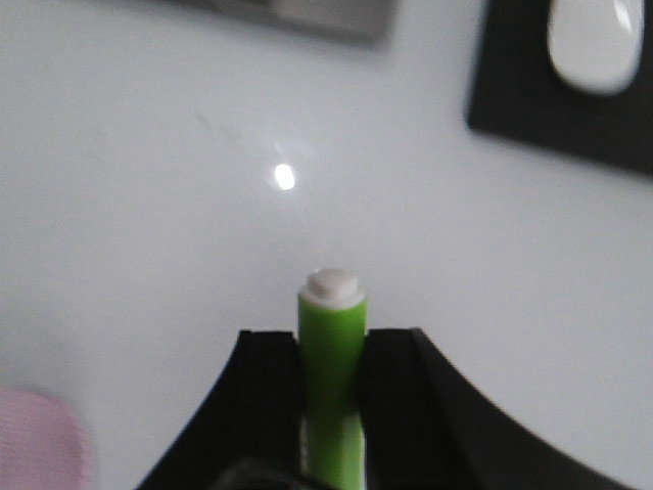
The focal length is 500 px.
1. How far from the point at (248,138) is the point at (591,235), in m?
Approx. 0.243 metres.
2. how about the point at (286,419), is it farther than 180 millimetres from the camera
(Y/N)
N.
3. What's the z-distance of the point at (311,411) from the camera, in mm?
Approx. 109 millimetres.
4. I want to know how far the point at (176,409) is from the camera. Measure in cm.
Approx. 29.1 centimetres.
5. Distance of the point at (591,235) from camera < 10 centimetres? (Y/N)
N.
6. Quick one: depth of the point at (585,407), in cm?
Approx. 29.0 centimetres.
